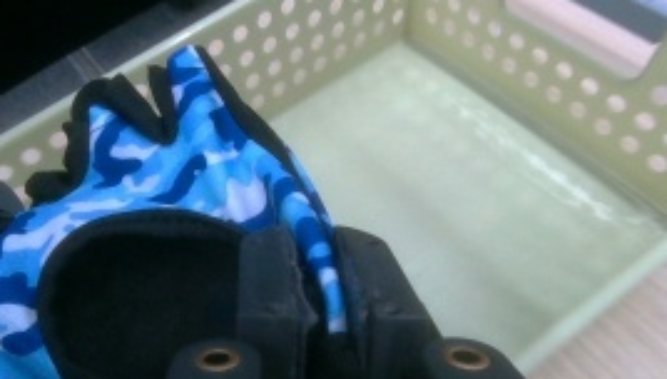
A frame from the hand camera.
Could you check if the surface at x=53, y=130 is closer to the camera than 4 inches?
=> Nope
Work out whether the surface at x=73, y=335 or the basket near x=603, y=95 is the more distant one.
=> The basket near x=603, y=95
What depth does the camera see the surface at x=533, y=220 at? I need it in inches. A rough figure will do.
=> 11 inches
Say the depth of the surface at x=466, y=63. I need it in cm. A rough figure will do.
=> 34 centimeters
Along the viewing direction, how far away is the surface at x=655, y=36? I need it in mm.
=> 250 millimeters
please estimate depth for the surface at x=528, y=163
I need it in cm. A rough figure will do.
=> 31 centimeters
